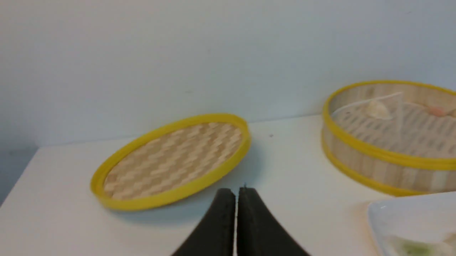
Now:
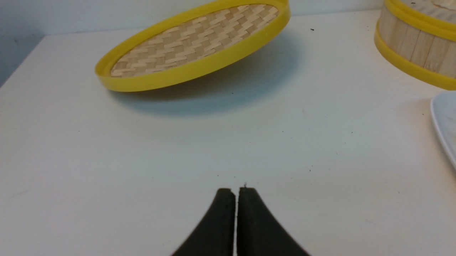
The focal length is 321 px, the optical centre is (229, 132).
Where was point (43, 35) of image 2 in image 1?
[37, 146]
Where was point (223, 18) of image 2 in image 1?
[198, 132]
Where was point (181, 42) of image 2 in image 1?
[163, 153]
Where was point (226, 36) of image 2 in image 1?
[201, 149]
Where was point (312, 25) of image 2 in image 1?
[271, 130]
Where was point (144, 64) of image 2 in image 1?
[132, 178]
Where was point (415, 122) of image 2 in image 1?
[355, 225]
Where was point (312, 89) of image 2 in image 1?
[274, 196]
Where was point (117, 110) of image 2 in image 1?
[110, 225]
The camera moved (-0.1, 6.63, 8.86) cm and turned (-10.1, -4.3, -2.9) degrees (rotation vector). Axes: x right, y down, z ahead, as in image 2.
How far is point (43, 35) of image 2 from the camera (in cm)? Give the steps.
Same point in image 1: (37, 146)
Lens distortion: small
Without the rotation = (37, 146) rotated by (10.1, 4.3, 2.9) degrees = (68, 81)
Shift in y = 81 − 35 = 46 px
Pixels from centre = 81 − 132 = -51 px
Depth = (focal length × move down − pixels from centre × move ahead) / shift = (321 × 6.63 − (-51) × 8.86) / 46 = (2128.23 − (-451.86)) / 46 = 2580.09 / 46 = 56.1 cm
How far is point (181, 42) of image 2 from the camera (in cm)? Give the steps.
Same point in image 1: (163, 153)
Lens distortion: small
Without the rotation = (163, 153) rotated by (10.1, 4.3, 2.9) degrees = (188, 94)
Shift in y = 94 − 42 = 52 px
Pixels from centre = 94 − 132 = -38 px
Depth = (focal length × move down − pixels from centre × move ahead) / shift = (321 × 6.63 − (-38) × 8.86) / 52 = (2128.23 − (-336.68)) / 52 = 2464.91 / 52 = 47.4 cm
